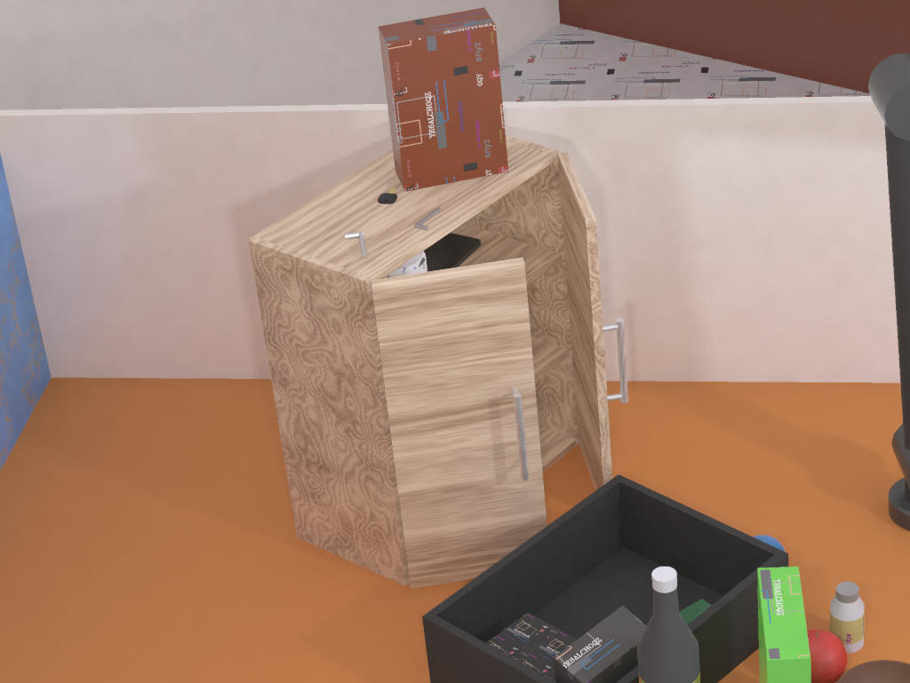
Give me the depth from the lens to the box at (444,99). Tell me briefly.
3.00 m from the camera.
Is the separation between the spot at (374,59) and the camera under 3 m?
No.
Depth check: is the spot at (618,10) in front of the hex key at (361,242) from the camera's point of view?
No.
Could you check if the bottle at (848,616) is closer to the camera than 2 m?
No.
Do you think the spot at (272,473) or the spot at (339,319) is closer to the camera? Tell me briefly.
The spot at (339,319), I think.
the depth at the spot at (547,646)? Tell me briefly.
Its depth is about 2.89 m.
